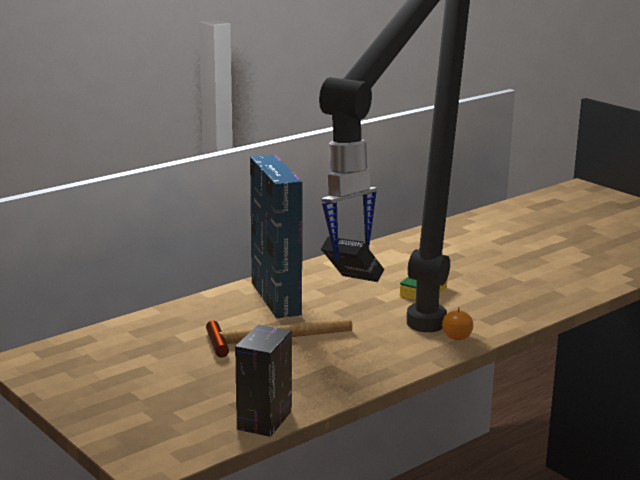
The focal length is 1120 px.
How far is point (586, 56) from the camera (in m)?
5.372
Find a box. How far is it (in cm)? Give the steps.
Location: (263, 380)
Opposite edges: (263, 325), (263, 435)
Apparent span = 435 - 325 = 110 px
True span ≈ 18.1 cm
Distance from the camera = focal length * true span / apparent span = 1120 * 18.1 / 110 = 184.3 cm
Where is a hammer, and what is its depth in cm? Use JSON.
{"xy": [298, 330], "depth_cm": 218.5}
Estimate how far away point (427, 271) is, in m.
2.182
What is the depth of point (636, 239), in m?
2.713
